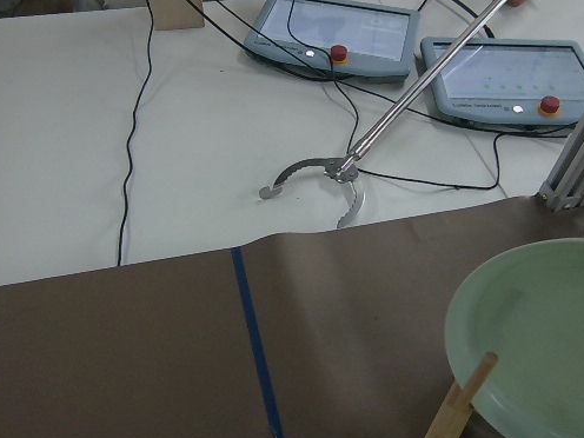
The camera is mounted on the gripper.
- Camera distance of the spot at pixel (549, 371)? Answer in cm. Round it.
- Depth: 39 cm.
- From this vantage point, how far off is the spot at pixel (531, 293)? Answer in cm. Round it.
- Maybe 37 cm.
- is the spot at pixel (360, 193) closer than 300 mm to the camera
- nope
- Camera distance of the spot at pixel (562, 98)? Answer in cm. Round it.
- 90 cm, roughly.
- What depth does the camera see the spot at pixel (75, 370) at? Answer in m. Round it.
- Looks like 0.50 m.
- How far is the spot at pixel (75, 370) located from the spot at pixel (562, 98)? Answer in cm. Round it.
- Around 83 cm.
